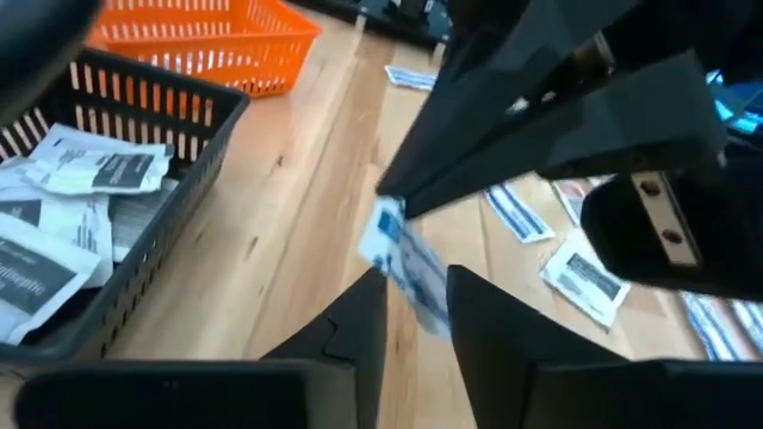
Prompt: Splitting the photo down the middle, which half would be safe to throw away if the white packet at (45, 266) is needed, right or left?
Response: Right.

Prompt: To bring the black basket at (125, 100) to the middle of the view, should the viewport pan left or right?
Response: Left.

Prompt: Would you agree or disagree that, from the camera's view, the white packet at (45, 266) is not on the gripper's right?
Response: Agree.

